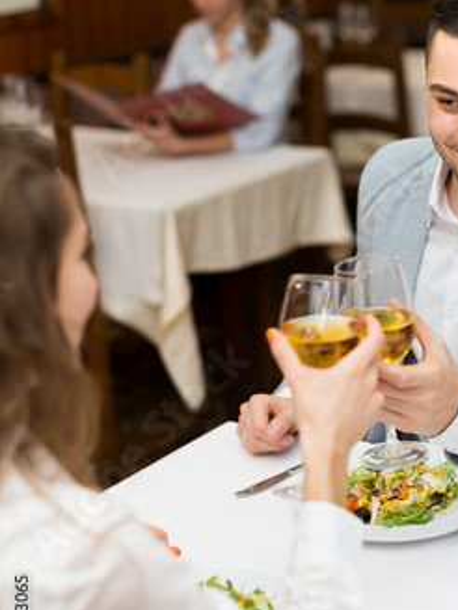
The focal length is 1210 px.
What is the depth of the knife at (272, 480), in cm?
156.9
